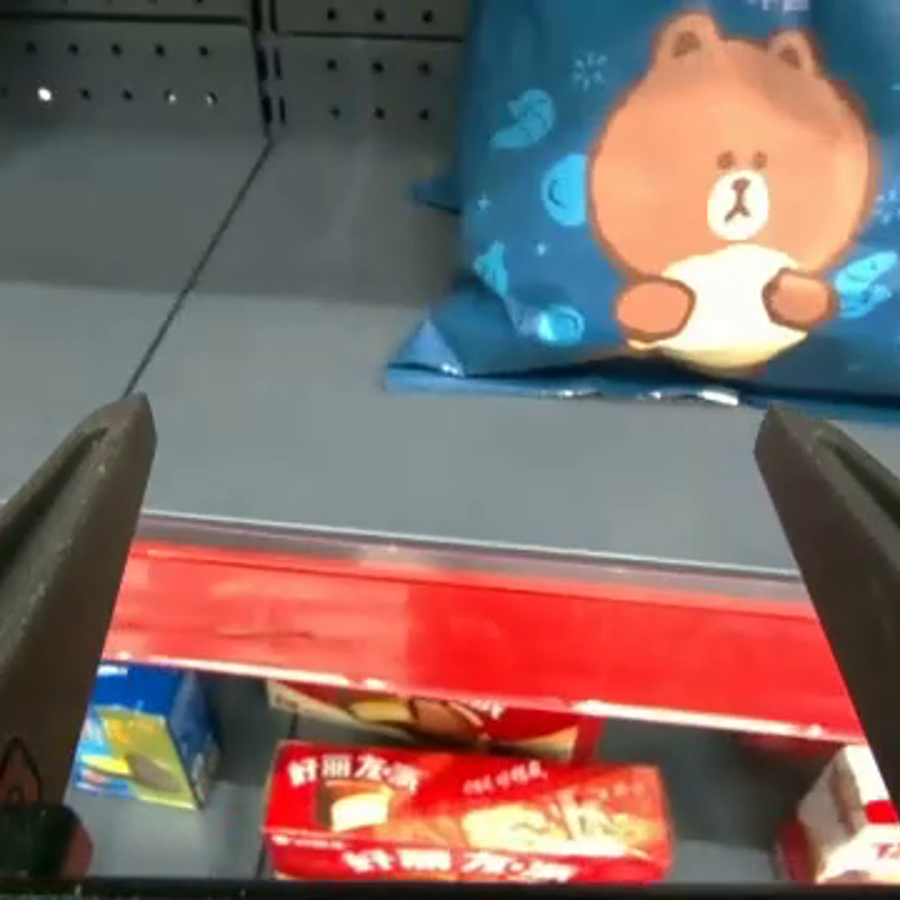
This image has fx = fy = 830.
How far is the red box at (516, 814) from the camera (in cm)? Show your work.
True span ≈ 24.1 cm
Endpoints: (268, 810), (668, 817)
Span in the image = √((668 − 268)² + (817 − 810)²) = 400 px
Distance = focal length × true span / span in the image = 830 × 24.1 / 400 = 50.0 cm
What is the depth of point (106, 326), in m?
0.336
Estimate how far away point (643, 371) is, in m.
0.302
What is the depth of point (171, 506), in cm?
26.4
